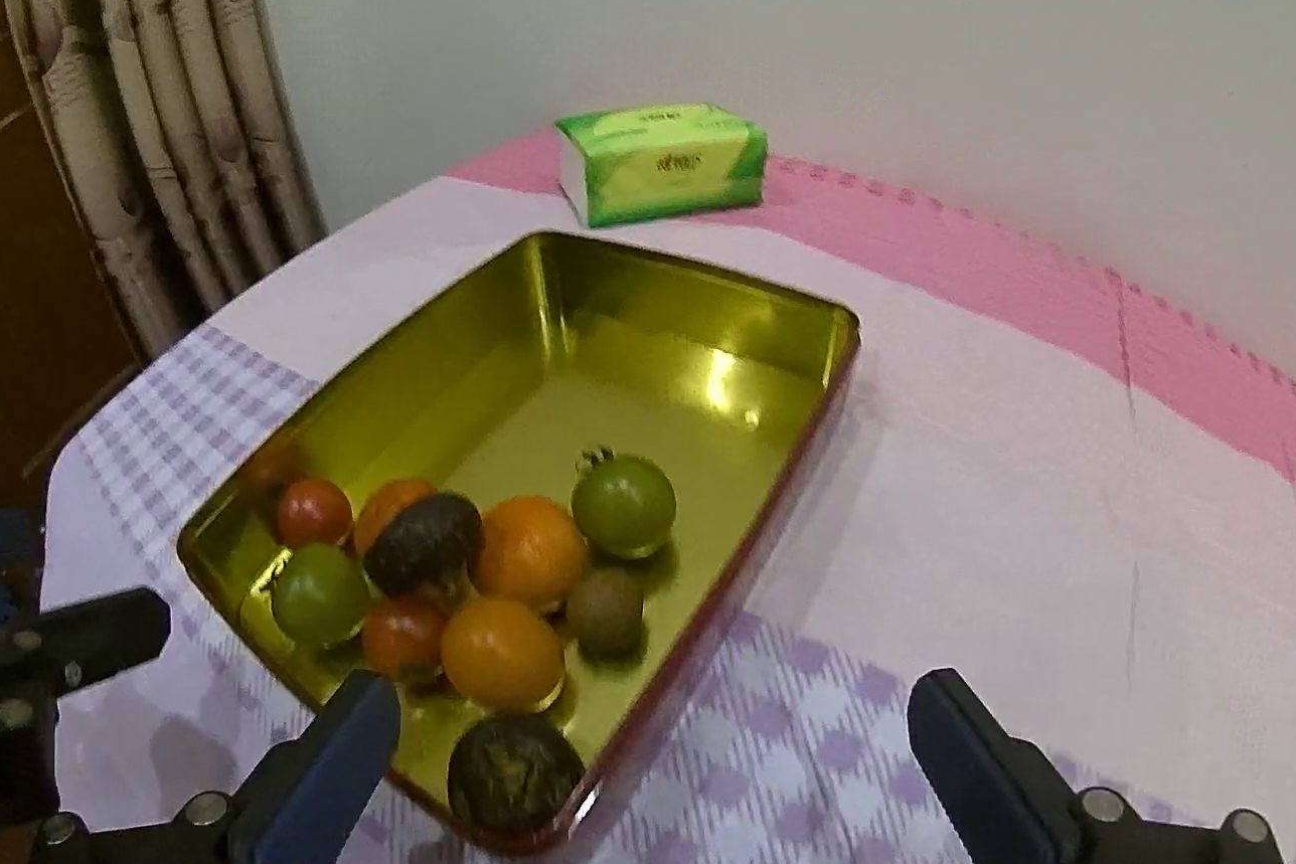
To help a person at the camera spot the dark wrinkled fruit at pixel (432,540), should I tell them it's left or right of the green tissue pack? left
Which direction, right or left from the camera's perspective, does the green tissue pack travel if someone pushes it directly toward the red tomato at pixel (403,627)? left
Would a camera move just long enough to touch the dark wrinkled fruit at pixel (432,540) be too short to touch the green tissue pack? yes
Were the photo reflected across its horizontal midline, where would the dark wrinkled fruit at pixel (432,540) end up, left or right? left
What sign is the red tomato at pixel (403,627)'s horizontal offset from centre if leftward counts as positive, positive or negative? positive
